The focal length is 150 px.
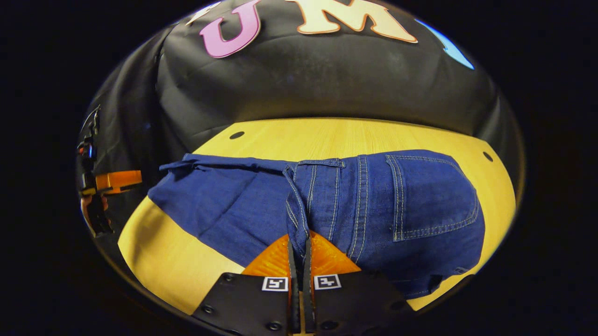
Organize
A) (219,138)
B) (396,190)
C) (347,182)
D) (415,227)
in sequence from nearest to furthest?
1. (415,227)
2. (396,190)
3. (347,182)
4. (219,138)

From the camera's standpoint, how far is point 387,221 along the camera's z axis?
0.116 meters

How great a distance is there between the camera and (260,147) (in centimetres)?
38.7

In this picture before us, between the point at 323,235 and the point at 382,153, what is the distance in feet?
0.474

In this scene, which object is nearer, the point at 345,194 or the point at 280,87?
the point at 345,194

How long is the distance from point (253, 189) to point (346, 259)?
0.177 m

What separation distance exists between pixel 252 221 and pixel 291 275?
4.48 inches

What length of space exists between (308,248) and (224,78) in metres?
0.664

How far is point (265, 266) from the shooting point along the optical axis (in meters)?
0.085

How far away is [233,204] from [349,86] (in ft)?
1.571

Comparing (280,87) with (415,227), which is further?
(280,87)

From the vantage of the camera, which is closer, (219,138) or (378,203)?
(378,203)

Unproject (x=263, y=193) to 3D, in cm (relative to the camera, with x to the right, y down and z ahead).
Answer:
(-5.3, 3.7, 21.4)

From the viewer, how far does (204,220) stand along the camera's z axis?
0.182 m

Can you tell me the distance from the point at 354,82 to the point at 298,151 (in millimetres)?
317

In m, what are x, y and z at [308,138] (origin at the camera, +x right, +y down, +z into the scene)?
(0.024, -0.099, 0.385)

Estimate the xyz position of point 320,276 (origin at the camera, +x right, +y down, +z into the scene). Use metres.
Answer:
(0.013, 0.074, 0.071)

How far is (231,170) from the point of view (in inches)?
10.88

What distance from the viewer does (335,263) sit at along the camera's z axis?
0.087 meters

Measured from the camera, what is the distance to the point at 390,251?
100 mm

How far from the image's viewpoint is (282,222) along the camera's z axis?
167 millimetres

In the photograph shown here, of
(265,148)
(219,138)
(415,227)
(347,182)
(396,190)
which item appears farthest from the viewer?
(219,138)

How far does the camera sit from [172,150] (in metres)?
0.700
